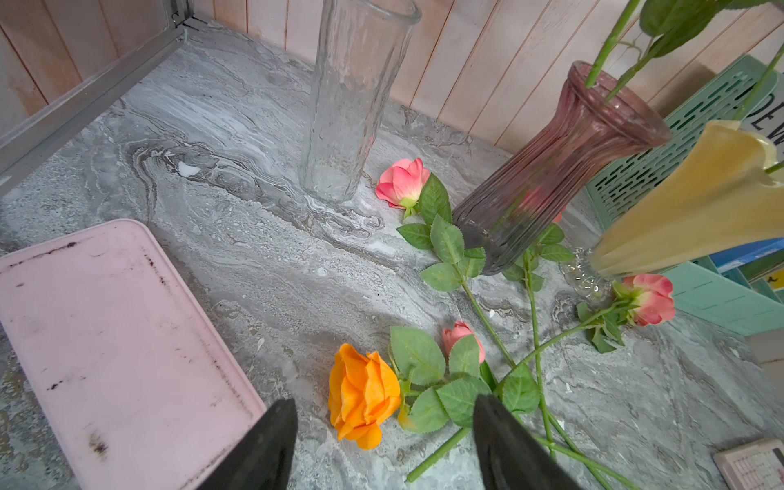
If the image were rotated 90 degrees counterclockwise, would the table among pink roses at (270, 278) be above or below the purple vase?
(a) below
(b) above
a

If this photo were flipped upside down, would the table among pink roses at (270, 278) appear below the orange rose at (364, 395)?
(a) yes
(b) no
a

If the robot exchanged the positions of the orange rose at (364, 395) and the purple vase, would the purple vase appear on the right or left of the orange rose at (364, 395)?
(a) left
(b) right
a

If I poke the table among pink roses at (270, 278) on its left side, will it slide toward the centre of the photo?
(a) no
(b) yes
b

